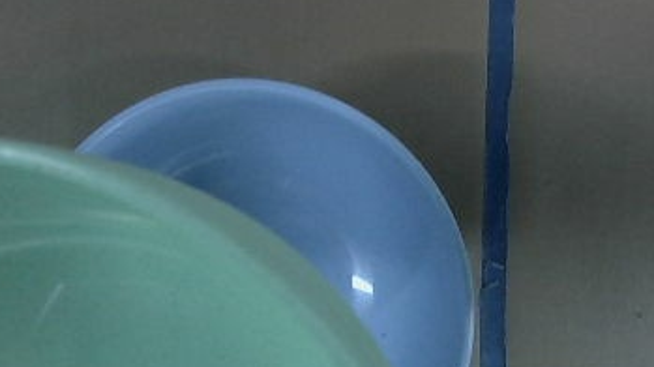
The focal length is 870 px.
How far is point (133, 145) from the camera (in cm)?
28.1
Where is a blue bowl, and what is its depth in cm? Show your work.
Location: (282, 152)
Edge pixels: (175, 90), (471, 343)
Span in pixels = √((471 - 175)² + (343 - 90)²) = 389 px
True span ≈ 12.3 cm
Depth = focal length · true span / span in pixels = 870 · 12.3 / 389 = 27.5 cm
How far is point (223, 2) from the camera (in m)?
0.342
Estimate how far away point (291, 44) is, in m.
0.342
